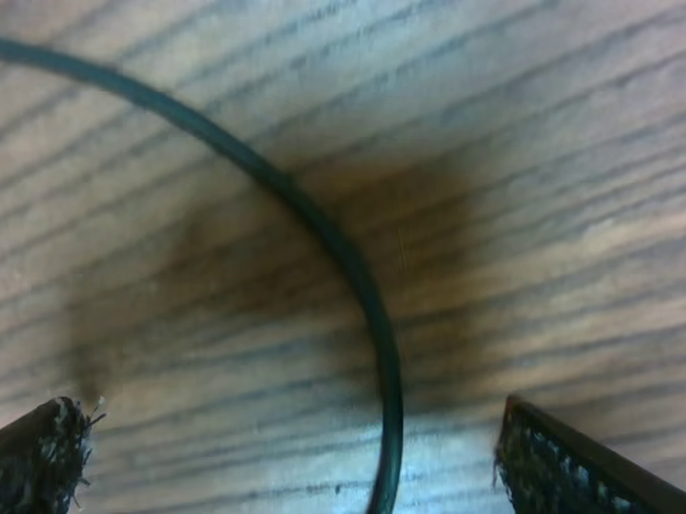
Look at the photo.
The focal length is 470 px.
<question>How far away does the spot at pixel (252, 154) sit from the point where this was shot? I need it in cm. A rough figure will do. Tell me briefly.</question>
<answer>From the lens, the spot at pixel (252, 154) is about 9 cm away.</answer>
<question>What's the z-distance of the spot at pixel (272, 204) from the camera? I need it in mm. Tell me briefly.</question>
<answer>The estimated depth of the spot at pixel (272, 204) from the camera is 92 mm.</answer>
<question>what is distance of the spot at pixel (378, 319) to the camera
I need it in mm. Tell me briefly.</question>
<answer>From the lens, the spot at pixel (378, 319) is about 97 mm away.</answer>
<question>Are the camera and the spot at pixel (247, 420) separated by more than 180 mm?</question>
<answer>nope</answer>
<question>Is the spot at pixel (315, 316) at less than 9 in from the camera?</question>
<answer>yep</answer>
